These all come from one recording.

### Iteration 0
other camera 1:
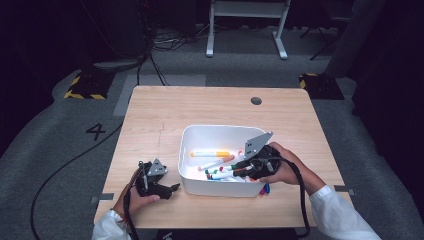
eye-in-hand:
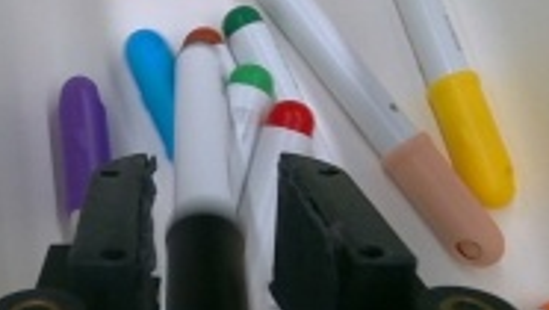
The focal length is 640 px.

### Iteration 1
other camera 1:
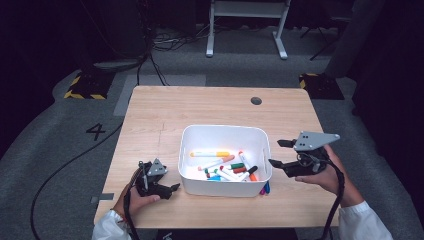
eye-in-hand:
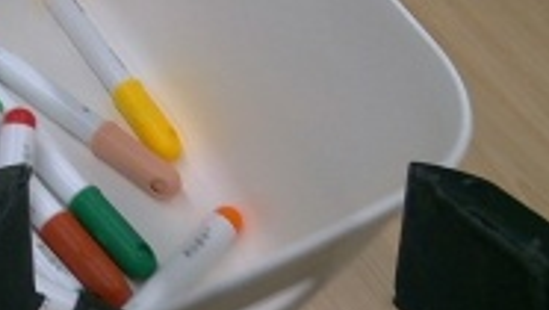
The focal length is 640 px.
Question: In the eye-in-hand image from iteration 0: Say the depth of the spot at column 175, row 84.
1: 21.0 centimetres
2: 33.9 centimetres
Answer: 1: 21.0 centimetres

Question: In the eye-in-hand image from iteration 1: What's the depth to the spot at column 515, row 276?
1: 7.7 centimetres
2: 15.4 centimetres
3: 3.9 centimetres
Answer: 1: 7.7 centimetres

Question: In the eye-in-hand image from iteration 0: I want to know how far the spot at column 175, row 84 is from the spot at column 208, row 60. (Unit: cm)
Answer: 1.4 centimetres

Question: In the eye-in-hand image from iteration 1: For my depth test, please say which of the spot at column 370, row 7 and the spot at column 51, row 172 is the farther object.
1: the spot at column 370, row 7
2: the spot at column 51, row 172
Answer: 2: the spot at column 51, row 172

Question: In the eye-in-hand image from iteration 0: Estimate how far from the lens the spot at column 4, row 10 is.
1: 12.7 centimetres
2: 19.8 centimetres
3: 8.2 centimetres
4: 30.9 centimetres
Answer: 2: 19.8 centimetres

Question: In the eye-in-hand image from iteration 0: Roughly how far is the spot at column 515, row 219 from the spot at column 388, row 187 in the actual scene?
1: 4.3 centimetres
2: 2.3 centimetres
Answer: 1: 4.3 centimetres

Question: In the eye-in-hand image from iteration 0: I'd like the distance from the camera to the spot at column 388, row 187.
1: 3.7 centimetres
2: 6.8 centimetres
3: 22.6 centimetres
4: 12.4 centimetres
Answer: 3: 22.6 centimetres

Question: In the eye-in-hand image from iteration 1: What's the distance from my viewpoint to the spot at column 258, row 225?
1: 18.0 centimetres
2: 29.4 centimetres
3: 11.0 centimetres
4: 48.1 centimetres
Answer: 2: 29.4 centimetres

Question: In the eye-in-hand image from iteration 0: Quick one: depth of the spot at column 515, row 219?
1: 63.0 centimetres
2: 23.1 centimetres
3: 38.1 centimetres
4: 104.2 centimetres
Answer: 2: 23.1 centimetres

